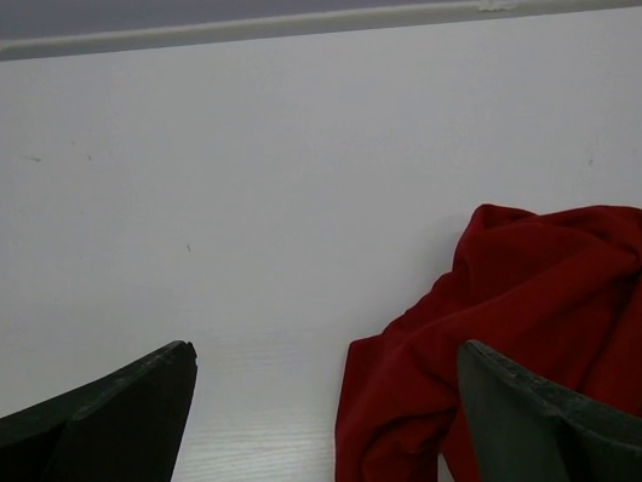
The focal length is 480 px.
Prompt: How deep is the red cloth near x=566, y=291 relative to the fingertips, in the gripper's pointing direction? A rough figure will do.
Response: 4in

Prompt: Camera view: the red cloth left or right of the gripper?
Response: right

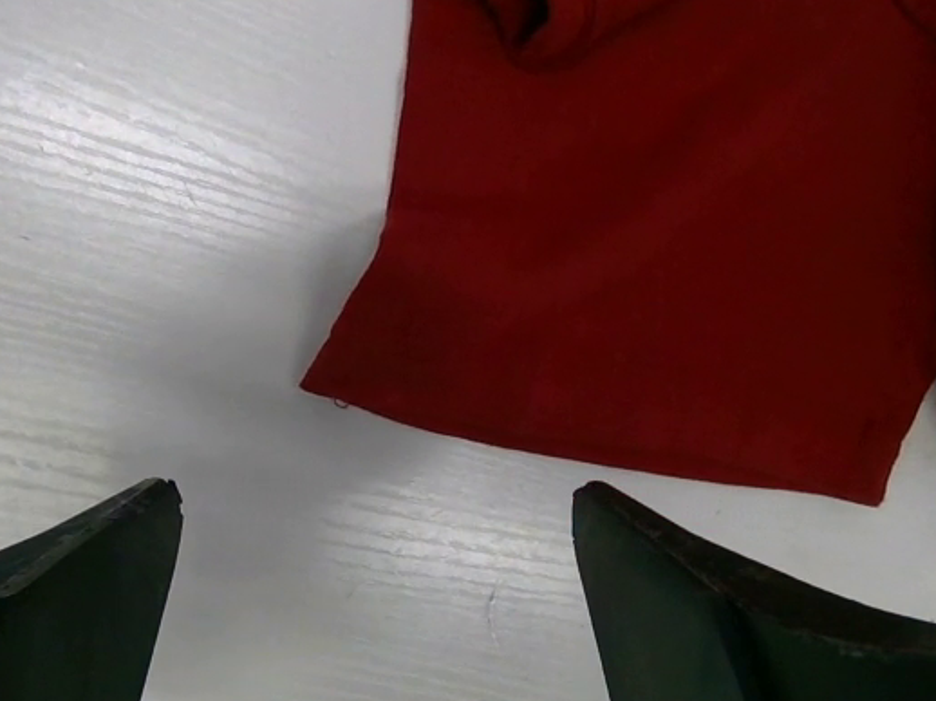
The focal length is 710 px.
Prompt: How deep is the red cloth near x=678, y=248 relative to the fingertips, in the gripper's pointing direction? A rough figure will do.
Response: 3in

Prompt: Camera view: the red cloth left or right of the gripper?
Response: right

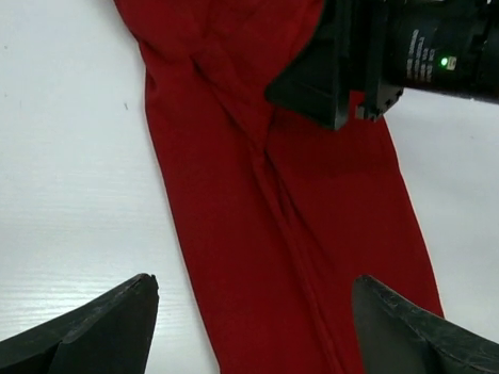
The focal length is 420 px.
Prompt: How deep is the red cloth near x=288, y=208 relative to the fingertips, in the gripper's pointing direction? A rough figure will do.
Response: 7in

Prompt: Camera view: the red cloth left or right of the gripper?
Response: right

